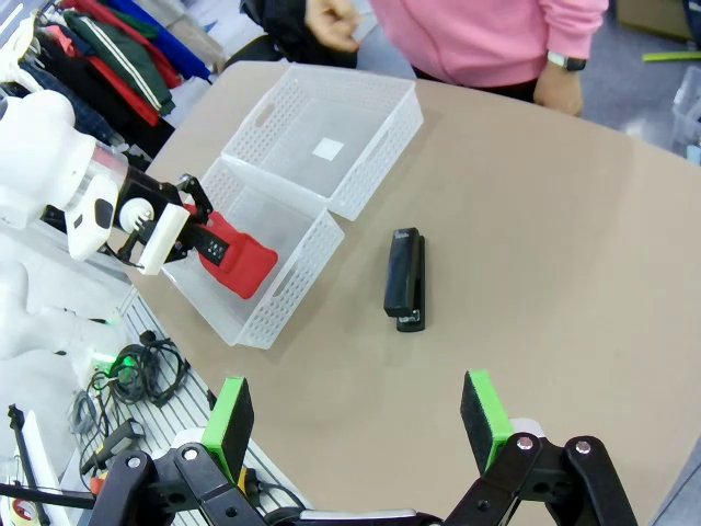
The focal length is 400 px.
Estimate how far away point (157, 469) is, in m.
0.089
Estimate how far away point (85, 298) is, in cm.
169.9
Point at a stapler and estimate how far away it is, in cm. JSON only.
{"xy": [403, 278], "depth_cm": 42.2}
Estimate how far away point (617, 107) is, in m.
1.337
